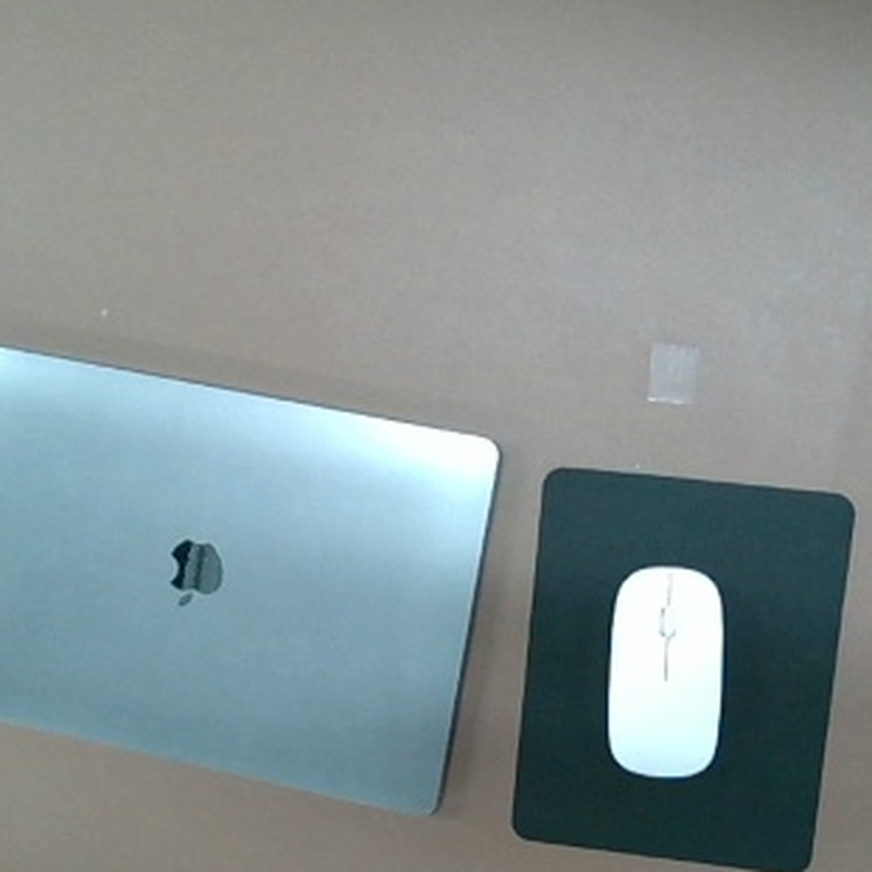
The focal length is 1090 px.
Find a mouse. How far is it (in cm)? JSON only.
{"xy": [665, 674], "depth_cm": 57.2}
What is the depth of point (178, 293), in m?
0.598
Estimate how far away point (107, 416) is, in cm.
60.0
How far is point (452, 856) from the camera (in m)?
0.609
